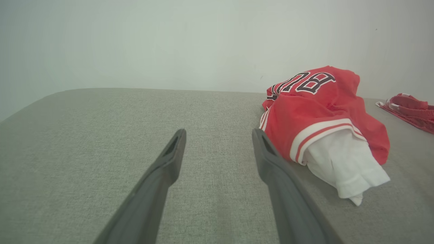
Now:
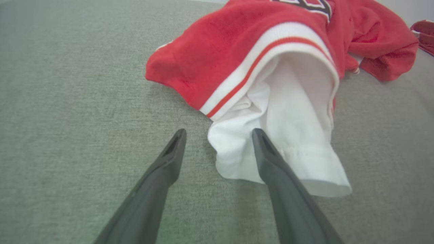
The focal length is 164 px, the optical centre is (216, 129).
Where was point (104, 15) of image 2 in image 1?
[130, 121]
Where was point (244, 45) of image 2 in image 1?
moved
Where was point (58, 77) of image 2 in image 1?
[92, 189]
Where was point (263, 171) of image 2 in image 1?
on the gripper
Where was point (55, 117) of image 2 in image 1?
[88, 230]
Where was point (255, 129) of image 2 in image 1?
moved
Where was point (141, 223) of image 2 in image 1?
on the gripper
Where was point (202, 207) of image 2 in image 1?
out of view
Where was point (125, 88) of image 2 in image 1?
hidden
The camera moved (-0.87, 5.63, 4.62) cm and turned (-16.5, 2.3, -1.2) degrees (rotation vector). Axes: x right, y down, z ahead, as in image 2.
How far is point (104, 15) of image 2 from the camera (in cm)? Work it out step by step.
In image 1: (130, 121)
Lens distortion: too large to triangulate
Depth ≈ 20.7 cm
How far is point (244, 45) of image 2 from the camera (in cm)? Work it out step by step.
In image 1: it moved, so can't triangulate
Depth ≈ 9.1 cm
